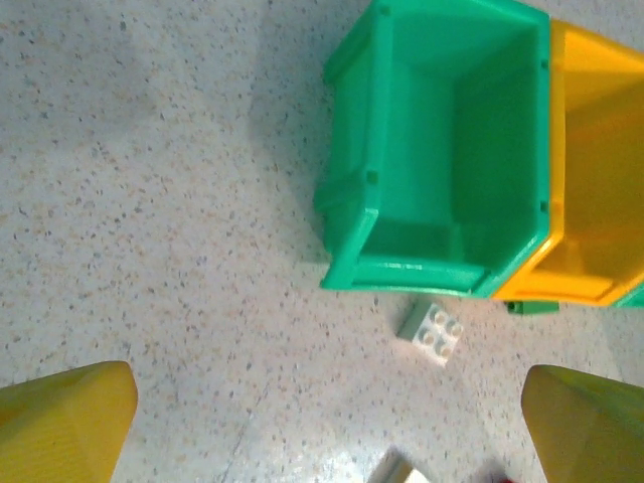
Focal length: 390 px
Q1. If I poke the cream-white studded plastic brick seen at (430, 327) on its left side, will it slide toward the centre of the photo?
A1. No.

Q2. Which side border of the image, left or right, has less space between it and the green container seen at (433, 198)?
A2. Right.

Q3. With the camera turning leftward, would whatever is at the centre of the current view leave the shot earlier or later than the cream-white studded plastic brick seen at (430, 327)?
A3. Later.

